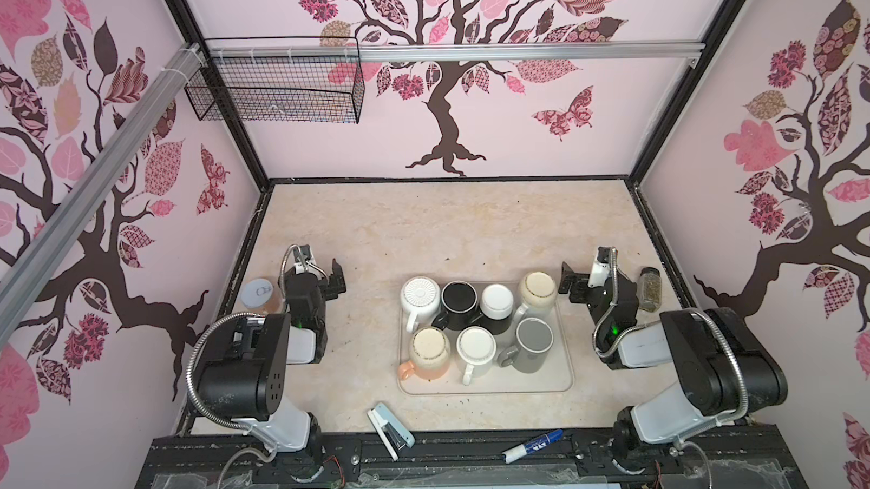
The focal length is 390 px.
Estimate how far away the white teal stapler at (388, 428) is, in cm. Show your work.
Actual size ≈ 10.0 cm
Edges: (372, 407), (405, 449)
Size in the image = √((405 - 372)² + (449 - 407)²) = 53 px
Depth = focal length · actual size / size in the image = 390 · 10.0 / 53 = 73.6 cm
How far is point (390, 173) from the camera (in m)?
1.26
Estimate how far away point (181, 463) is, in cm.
76.0
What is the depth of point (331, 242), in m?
1.09
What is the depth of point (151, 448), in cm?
77.5
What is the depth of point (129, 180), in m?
0.73
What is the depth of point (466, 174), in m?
1.26
